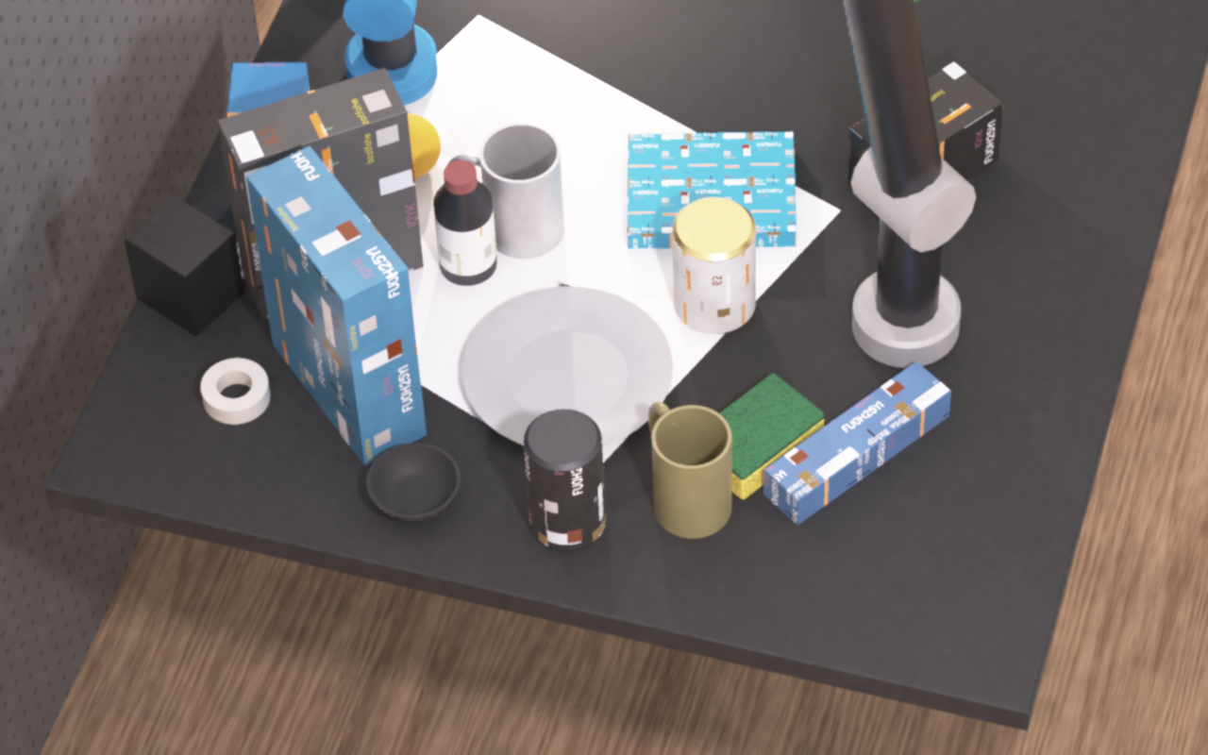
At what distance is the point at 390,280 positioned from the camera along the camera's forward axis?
302.5 centimetres

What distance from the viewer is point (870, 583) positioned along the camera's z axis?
10.148ft

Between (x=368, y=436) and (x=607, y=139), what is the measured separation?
1.421 feet

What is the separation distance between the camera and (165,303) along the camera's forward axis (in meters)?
3.280

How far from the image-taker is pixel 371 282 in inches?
118.79

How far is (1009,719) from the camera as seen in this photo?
3.023 m

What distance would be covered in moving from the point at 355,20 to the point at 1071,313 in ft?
2.342

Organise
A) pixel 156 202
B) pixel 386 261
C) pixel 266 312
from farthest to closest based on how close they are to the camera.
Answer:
pixel 156 202
pixel 266 312
pixel 386 261

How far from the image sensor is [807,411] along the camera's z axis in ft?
10.390

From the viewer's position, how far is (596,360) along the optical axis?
127.85 inches

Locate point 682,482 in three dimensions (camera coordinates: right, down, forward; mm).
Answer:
(67, 89, 3067)

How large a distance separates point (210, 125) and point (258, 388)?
2.424ft

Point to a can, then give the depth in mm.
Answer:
(714, 265), 3188 mm

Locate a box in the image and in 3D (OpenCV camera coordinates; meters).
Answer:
(856, 443), at (0.218, 0.057, 3.140)

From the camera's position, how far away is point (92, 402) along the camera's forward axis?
324.1cm

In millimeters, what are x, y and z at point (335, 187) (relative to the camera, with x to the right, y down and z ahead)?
(-228, -162, 3084)

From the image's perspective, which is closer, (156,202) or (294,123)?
(294,123)

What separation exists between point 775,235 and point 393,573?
1.603ft
